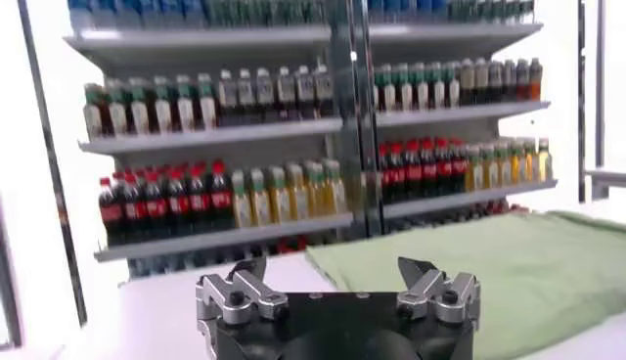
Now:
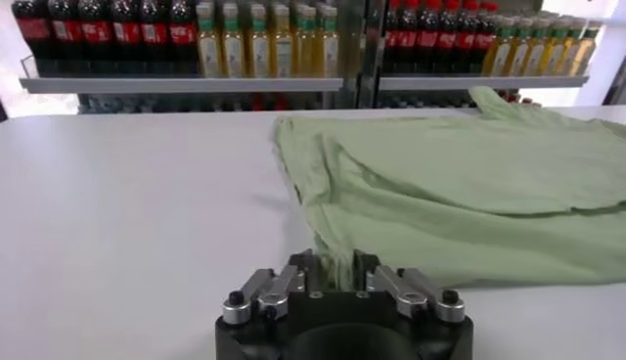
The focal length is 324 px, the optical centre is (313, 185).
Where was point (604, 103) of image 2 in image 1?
[581, 197]
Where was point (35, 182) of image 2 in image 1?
[161, 324]
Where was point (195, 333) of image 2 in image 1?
out of view
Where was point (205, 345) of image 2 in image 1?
out of view
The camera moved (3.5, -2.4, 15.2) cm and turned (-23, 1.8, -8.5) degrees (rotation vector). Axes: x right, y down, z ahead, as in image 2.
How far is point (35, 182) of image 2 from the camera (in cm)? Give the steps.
Same point in image 1: (161, 324)
Lens distortion: small
With the camera's turn undone = (161, 324) rotated by (23, -1.8, 8.5) degrees = (151, 165)
Parallax in x = 151 - 35 = 116 px
Pixels from centre = 151 - 313 = -162 px
Depth = (focal length × move right - pixels from centre × move ahead) / parallax = (324 × 3.5 - (-162) × 15.2) / 116 = (1134 - (-2462.4)) / 116 = 3596.4 / 116 = 31.0 cm
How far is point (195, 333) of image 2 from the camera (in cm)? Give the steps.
Same point in image 1: out of view, so can't triangulate
Estimated depth ≈ 18.5 cm
